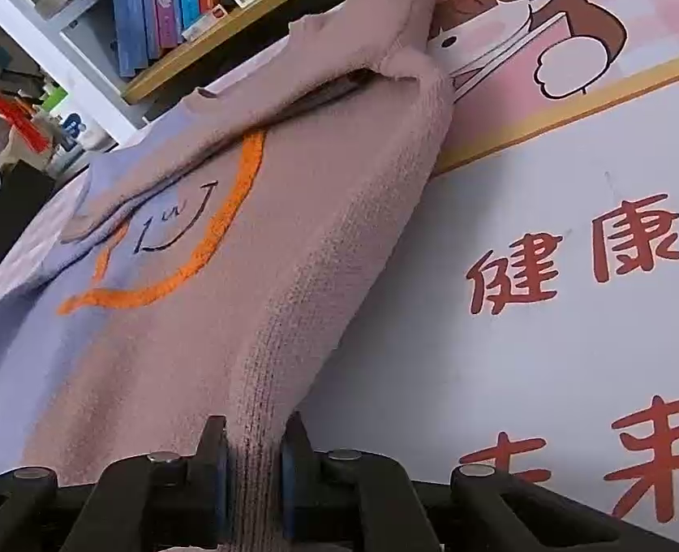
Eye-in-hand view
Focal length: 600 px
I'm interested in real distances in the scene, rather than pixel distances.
- the spot at (668, 480) / the spot at (668, 207) distance: 8 cm.
- more remote of the spot at (576, 331) and the spot at (92, 36): The spot at (92, 36).
- the spot at (668, 480) z-depth: 10 cm.
